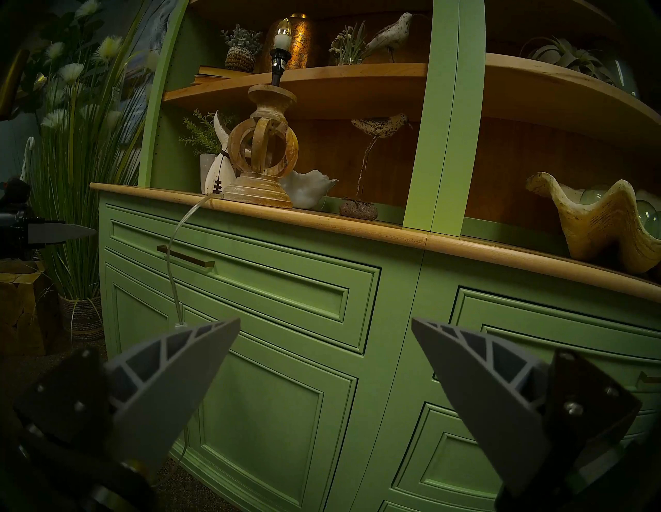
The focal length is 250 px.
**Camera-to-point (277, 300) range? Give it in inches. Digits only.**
16.8

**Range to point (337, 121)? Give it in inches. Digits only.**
30.9

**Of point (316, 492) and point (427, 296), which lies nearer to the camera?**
point (427, 296)

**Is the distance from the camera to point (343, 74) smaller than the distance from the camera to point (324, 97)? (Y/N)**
Y

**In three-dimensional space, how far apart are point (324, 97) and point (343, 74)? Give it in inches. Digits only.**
4.8

